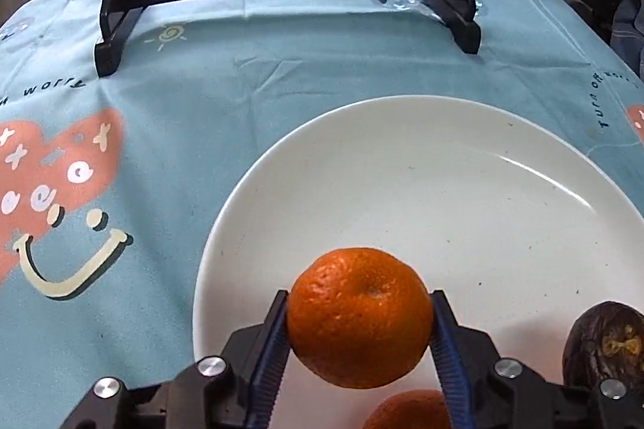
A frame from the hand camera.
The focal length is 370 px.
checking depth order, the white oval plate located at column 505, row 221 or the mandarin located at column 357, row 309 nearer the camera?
the mandarin
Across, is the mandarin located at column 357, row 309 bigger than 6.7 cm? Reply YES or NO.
NO.
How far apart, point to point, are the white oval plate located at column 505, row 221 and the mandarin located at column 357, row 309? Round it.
Somewhere around 14 cm.
